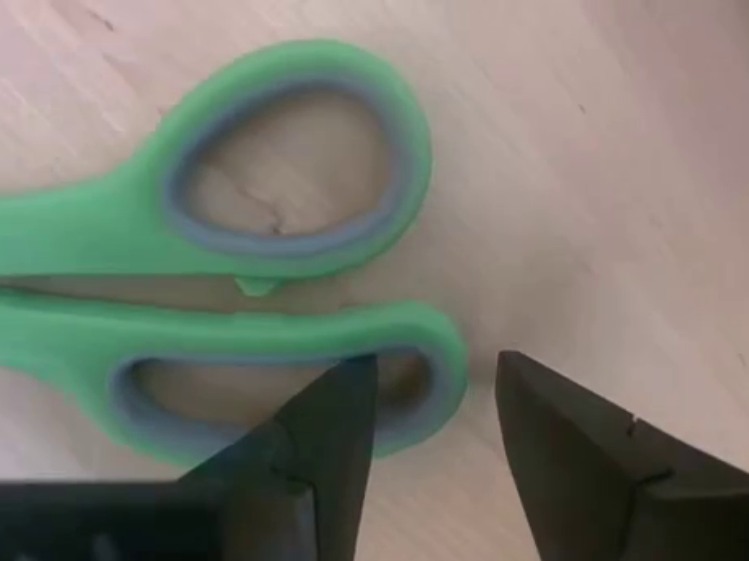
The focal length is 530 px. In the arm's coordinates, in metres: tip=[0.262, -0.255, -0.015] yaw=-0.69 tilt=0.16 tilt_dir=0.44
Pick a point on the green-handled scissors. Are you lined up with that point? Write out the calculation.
Green-handled scissors: at (108, 226)
Where the gripper would land: (440, 380)
Error right in the picture ~ -0.057 m
Error up in the picture ~ 0.033 m
Picture right, in the arm's axes = (cos(yaw), sin(yaw)) = (cos(-0.69), sin(-0.69)) = (0.771, -0.637)
Picture up, in the arm's axes = (-sin(yaw), cos(yaw)) = (0.637, 0.771)
Move = error right * picture right + error up * picture up = -0.057 * (0.771, -0.637) + 0.033 * (0.637, 0.771) = (-0.023, 0.062) m
Goal = tip + move = (0.262, -0.255) + (-0.023, 0.062) = (0.239, -0.193) m
Distance to move = sqrt((-0.023)**2 + 0.062**2) = 0.066 m
Lined up (within 0.02 m)? 0.066 >= 0.02, so no
